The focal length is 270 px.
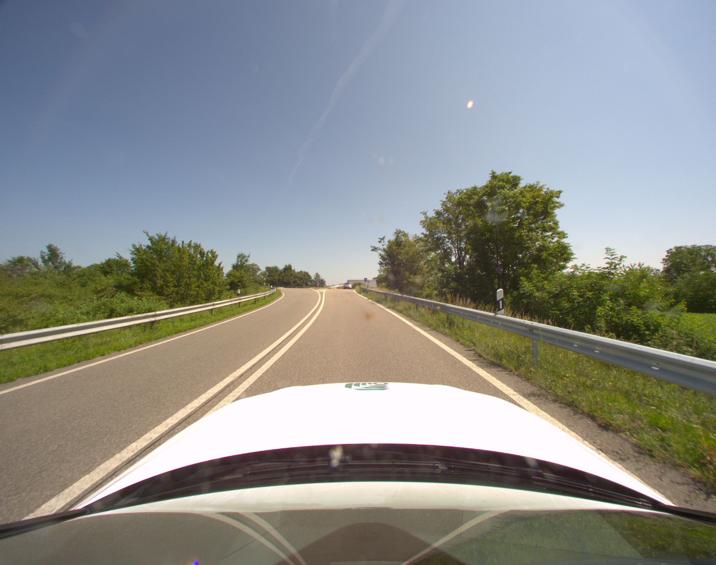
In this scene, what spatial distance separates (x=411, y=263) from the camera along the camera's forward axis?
32.3m

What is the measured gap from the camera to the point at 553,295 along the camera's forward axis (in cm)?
970

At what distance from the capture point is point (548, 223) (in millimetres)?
14770

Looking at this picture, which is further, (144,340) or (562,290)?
(562,290)

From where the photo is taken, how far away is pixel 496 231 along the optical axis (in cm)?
1427

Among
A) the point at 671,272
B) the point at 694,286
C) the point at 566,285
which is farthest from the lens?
the point at 671,272

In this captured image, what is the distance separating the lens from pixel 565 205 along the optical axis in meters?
13.2

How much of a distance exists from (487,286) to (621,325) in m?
8.22

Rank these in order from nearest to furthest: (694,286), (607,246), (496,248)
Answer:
1. (607,246)
2. (496,248)
3. (694,286)

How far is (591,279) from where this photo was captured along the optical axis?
27.1 ft

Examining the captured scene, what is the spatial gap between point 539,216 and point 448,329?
8.60 meters

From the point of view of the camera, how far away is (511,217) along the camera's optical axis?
42.1 ft

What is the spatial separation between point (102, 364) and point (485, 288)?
650 inches

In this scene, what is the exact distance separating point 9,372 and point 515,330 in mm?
9648

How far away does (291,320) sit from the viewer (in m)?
11.5

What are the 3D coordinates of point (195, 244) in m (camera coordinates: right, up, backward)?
(-12.11, 2.64, -19.38)

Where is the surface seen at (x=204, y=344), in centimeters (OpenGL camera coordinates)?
(-435, -171, -736)

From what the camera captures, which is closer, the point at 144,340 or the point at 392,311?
the point at 144,340

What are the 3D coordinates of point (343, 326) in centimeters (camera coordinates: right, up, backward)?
(-67, -158, -940)

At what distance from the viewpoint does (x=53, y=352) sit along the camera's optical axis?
6161 mm

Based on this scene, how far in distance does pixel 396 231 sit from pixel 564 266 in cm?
2410

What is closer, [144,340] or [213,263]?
[144,340]

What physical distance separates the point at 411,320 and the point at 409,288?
22796 millimetres
